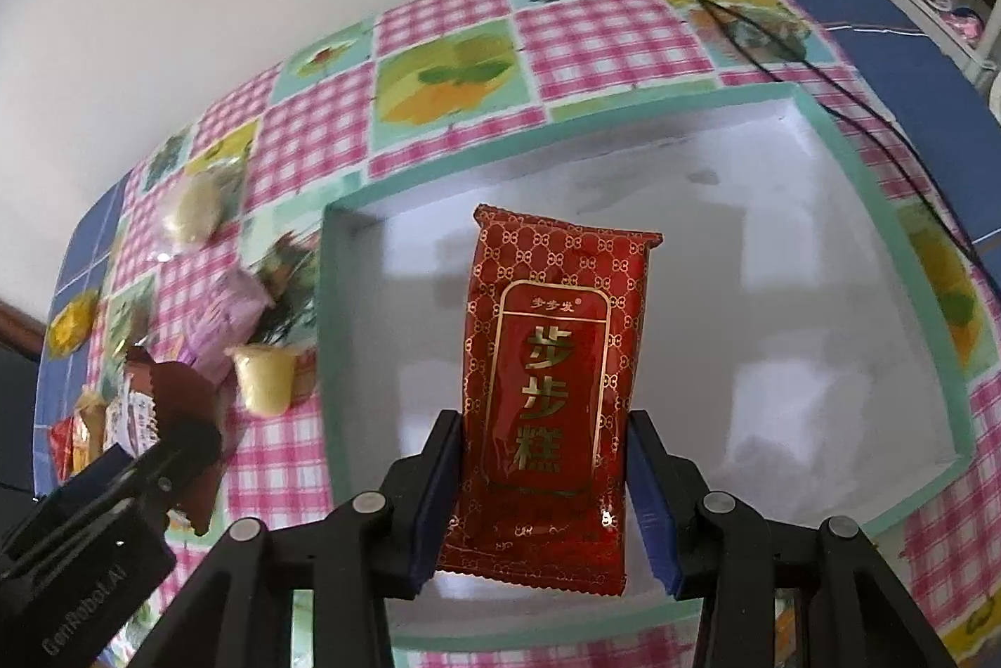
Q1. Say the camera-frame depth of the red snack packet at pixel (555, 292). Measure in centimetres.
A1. About 12.2 cm

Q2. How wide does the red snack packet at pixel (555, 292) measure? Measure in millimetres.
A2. About 45 mm

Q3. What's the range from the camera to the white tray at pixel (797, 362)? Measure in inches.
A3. About 6.9 in

